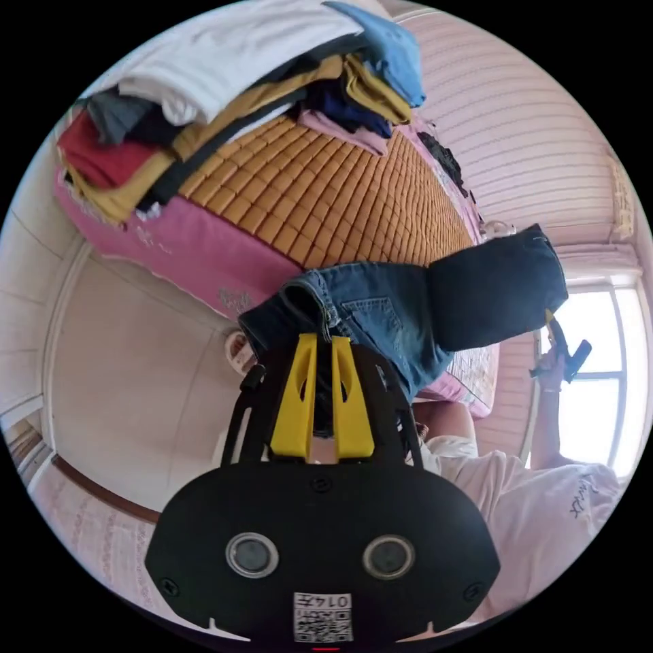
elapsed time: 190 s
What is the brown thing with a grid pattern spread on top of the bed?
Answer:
A mat or bed pad
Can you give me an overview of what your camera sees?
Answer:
A gripper with yellow fingers is at a pair of dark blue denim pants beside a bed covered with a brown gridded mat and pink fabric. A pile of clothes in white, mustard, red, blue and dark colours sits on the bed. A person in a light top holds another gripper near a bright window.
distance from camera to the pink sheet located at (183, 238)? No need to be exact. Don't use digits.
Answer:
two hundred nine millimetres
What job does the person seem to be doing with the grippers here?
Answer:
They seem to be handling a pair of jeans at the bed, probably to fold them.
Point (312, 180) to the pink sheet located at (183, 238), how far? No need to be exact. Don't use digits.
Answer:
two hundred forty-one millimetres
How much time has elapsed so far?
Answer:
190 seconds have elapsed.
